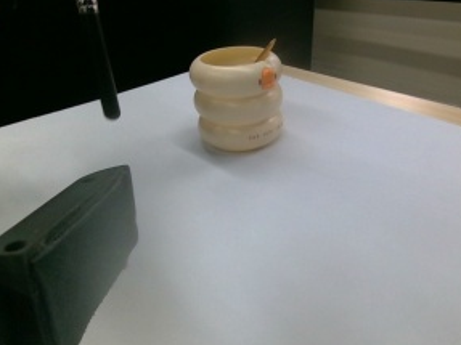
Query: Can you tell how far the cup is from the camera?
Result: 36.7 centimetres
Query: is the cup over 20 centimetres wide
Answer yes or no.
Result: no
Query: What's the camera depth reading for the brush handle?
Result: 23.3 centimetres
